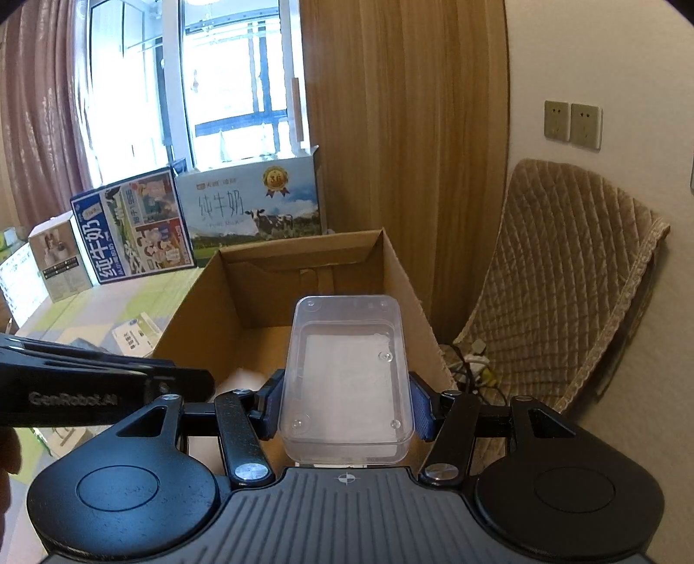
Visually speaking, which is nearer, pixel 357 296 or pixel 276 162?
pixel 357 296

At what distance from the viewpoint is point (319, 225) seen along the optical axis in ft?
1.948

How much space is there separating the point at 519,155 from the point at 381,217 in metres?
0.393

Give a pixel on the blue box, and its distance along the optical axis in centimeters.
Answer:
[129,225], 56.0 centimeters

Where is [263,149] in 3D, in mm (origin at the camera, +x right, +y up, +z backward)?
(-807, 1472, -2872)

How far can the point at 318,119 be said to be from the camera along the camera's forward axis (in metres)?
0.616

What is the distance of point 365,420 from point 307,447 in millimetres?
23

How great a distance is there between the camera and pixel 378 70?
1.869 feet

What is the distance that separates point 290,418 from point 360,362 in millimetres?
37

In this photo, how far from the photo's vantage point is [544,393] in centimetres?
55.5

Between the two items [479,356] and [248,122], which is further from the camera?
[248,122]

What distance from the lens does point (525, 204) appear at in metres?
0.614

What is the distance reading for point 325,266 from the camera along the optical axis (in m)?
0.402

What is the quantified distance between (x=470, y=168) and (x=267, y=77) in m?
2.759

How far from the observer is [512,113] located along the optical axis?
2.098ft

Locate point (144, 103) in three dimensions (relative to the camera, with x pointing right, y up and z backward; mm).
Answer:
(-1852, 1810, -2148)

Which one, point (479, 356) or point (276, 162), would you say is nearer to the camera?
point (276, 162)

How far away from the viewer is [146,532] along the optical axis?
0.035m
